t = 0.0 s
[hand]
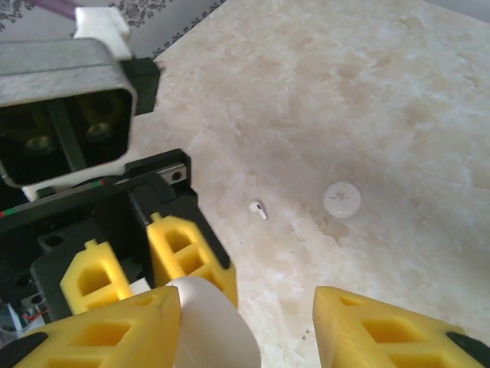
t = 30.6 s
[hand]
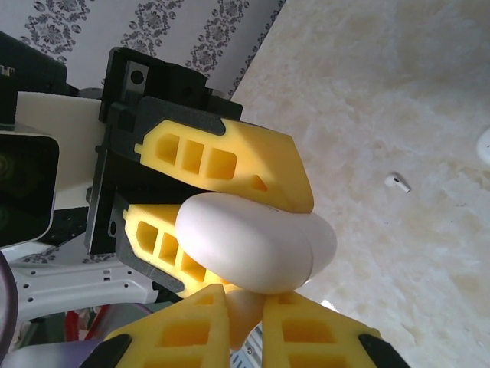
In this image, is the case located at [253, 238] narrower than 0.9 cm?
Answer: No.
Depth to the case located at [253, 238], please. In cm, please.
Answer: Approx. 7.5 cm.
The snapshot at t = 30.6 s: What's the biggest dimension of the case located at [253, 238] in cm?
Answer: Approx. 4.6 cm.
